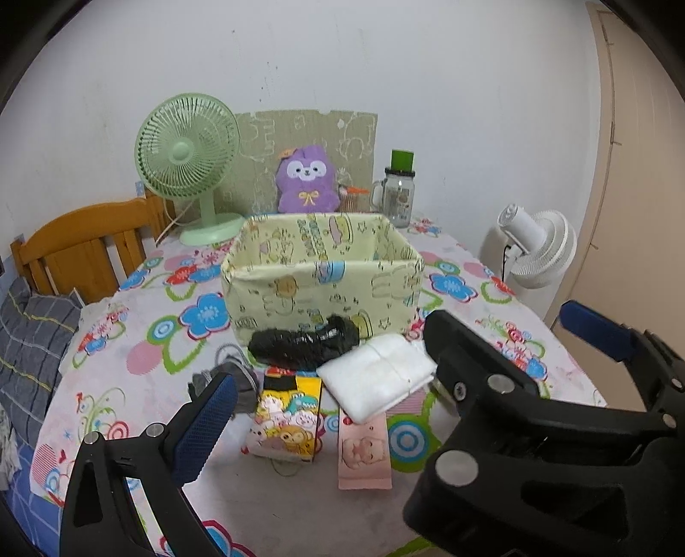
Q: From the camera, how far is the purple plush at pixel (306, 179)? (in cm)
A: 55.0 centimetres
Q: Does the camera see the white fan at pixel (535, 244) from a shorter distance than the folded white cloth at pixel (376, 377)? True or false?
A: false
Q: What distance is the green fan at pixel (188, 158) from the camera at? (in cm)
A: 36.3 centimetres
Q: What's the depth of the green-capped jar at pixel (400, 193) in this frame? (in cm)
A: 57.0 centimetres
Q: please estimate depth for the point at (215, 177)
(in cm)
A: 42.7 centimetres
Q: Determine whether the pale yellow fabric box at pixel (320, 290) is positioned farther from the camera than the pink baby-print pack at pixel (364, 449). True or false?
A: true
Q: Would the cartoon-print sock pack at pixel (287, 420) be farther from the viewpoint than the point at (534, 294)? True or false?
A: false
